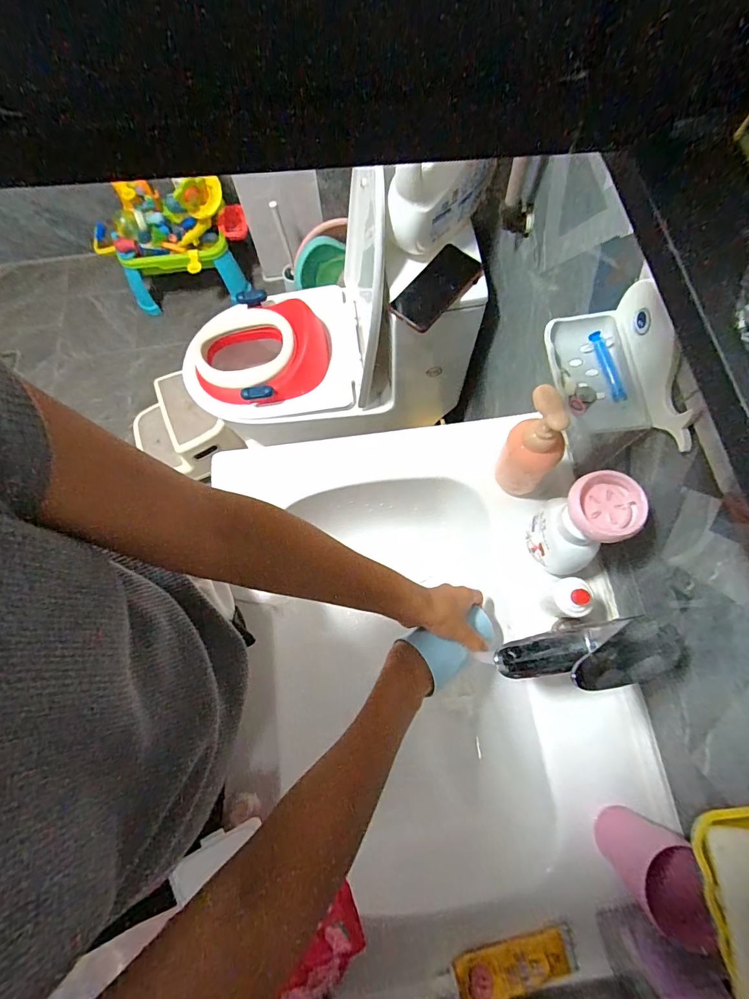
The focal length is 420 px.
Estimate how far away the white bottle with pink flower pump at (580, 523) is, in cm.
44.2
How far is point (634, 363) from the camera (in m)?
0.353
